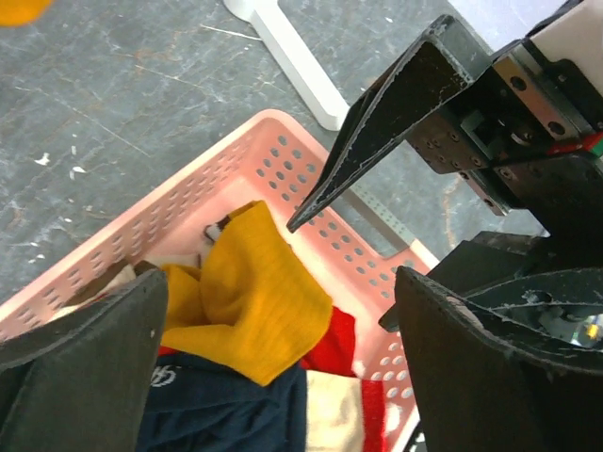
(1) distance camera the spot at (x=283, y=202)
Answer in m. Answer in JSON.
Solution: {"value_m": 0.350}
(2) What's the spatial distance between the spot at (x=247, y=175) and the spot at (x=480, y=209), in m? Answer in JSON.
Solution: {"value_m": 0.281}
(3) Out of the spot at (x=480, y=209) and the spot at (x=201, y=59), which one is the farther away? Answer in JSON.
Solution: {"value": "spot at (x=480, y=209)"}
(4) Of the spot at (x=419, y=341) and the spot at (x=247, y=175), which is a longer way from the camera? Answer in JSON.
Solution: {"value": "spot at (x=247, y=175)"}
(5) I'm wondering how far the spot at (x=593, y=260) is from the spot at (x=283, y=202). Answer in m. Answer in JSON.
Solution: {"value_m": 0.236}
